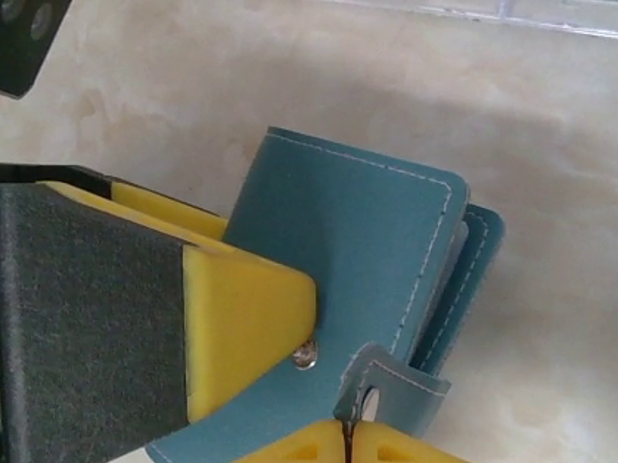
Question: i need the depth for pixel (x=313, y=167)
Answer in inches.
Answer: I'd say 6.0 in.

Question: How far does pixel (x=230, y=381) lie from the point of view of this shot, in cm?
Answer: About 11.8 cm from the camera.

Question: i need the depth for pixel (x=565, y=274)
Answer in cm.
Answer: 15.7 cm, roughly.

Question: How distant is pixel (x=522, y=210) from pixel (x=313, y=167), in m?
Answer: Around 0.063 m.

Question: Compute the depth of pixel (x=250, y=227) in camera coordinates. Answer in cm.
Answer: Approximately 16.0 cm.

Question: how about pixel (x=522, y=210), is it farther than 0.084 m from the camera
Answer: yes

